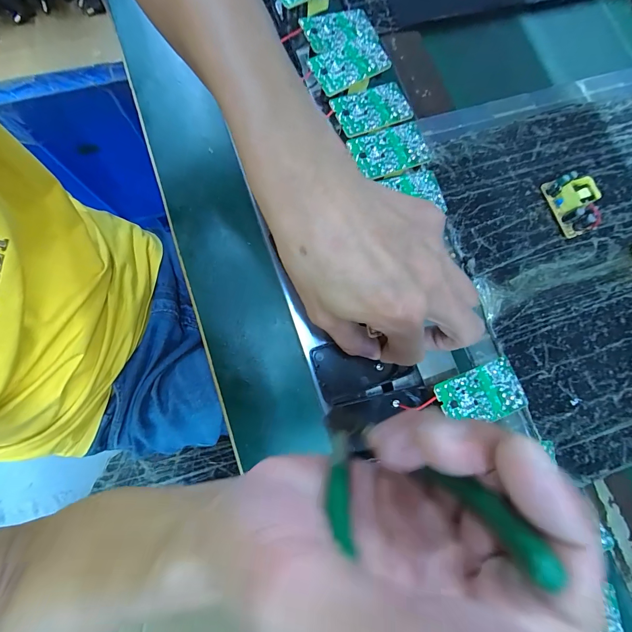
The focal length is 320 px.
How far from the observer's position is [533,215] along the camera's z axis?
33.9 cm

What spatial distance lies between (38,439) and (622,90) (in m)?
0.797

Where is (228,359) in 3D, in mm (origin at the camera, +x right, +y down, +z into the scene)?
(-85, 42, 311)

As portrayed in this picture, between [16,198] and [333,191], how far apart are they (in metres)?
0.315

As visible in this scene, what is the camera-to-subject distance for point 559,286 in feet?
1.065

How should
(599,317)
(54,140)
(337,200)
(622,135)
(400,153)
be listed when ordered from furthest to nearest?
(54,140) > (622,135) > (599,317) > (400,153) > (337,200)

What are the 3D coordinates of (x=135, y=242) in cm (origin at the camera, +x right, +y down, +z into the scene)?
(-24.0, -9.7, 42.9)

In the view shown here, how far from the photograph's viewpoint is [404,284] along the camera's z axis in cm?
16.2

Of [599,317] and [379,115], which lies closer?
[379,115]

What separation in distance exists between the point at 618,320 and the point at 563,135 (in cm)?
21.0

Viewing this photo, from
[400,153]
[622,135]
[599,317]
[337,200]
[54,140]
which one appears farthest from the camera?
[54,140]

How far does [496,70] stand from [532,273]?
25.3 centimetres

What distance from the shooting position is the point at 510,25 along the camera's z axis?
1.321 feet

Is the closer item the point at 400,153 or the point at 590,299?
the point at 400,153

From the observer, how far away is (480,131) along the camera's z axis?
1.163ft

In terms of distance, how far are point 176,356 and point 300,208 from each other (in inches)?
12.88

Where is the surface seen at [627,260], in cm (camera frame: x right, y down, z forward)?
(32.5, -5.8, 33.6)

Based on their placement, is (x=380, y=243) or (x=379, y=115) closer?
(x=380, y=243)

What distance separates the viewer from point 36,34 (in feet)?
1.280

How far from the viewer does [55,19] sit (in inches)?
15.51

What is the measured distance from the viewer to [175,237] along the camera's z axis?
33.4cm

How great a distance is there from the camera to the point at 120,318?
0.378 meters

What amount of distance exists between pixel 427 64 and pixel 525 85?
0.116 m
